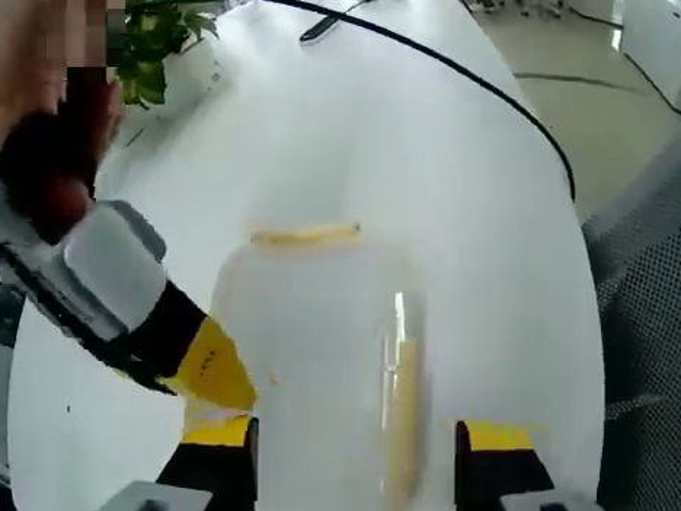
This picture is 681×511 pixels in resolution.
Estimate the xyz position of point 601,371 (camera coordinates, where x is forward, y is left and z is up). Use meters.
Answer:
(0.137, -0.172, -0.074)

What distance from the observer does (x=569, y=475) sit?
0.374ft

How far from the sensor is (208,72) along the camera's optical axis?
1.576 feet

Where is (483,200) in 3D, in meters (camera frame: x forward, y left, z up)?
(0.224, -0.113, 0.046)

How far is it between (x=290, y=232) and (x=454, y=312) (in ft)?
0.50

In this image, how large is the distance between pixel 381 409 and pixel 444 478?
62mm

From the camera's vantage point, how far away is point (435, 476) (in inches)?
5.73

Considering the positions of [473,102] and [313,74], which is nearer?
[473,102]

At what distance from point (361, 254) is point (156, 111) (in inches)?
22.20

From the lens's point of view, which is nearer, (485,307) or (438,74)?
(485,307)

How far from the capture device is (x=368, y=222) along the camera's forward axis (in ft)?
0.81

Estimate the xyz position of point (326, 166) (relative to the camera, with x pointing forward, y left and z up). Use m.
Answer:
(0.294, 0.014, 0.087)

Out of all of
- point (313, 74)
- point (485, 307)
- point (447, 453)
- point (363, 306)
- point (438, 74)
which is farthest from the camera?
point (313, 74)

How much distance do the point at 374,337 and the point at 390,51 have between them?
1.340ft

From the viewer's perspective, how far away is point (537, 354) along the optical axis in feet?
0.53

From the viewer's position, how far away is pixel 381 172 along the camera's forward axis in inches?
10.55

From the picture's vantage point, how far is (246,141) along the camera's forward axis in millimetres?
367

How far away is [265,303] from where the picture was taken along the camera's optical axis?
9.51 inches

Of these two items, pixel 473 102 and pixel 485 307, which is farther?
pixel 473 102

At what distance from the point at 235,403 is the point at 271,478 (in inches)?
5.11

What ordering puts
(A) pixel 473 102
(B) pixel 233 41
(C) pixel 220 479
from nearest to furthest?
1. (C) pixel 220 479
2. (A) pixel 473 102
3. (B) pixel 233 41

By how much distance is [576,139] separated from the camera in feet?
3.64

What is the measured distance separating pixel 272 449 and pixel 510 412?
0.532 ft
